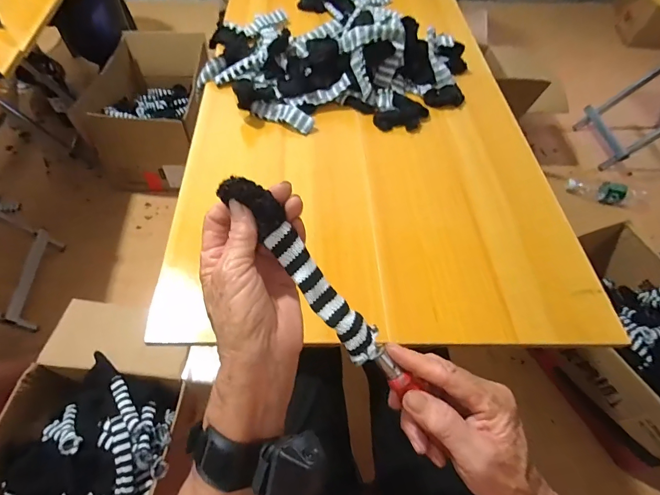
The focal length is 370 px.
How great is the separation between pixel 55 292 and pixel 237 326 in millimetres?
1060

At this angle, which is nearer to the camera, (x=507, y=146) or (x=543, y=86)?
(x=507, y=146)

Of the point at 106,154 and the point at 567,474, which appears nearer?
the point at 567,474

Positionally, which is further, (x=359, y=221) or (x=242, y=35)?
(x=242, y=35)

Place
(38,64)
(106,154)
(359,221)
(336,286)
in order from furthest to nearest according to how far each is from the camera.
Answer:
1. (38,64)
2. (106,154)
3. (359,221)
4. (336,286)

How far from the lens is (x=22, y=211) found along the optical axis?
3.854 ft

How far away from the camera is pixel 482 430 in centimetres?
27.0

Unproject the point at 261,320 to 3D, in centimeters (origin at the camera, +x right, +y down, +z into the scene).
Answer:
(-4.7, 4.9, 24.1)

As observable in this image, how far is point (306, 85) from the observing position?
71.0cm

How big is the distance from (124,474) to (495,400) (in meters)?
0.589

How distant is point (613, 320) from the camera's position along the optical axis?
497mm

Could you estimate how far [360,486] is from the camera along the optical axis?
467 mm

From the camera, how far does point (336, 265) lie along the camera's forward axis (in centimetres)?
51.7

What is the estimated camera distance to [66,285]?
1011mm

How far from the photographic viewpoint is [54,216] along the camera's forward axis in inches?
45.98

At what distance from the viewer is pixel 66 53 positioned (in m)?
1.644

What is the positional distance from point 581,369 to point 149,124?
1.277 m

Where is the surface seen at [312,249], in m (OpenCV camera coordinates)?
(-0.028, 0.003, 0.534)

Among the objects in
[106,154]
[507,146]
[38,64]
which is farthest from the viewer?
[38,64]

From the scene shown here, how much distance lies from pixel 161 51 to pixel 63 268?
0.880 m

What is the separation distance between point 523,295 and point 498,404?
0.922 ft

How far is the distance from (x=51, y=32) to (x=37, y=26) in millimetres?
1025

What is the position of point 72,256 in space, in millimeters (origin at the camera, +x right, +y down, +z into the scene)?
(-808, 31, 1089)
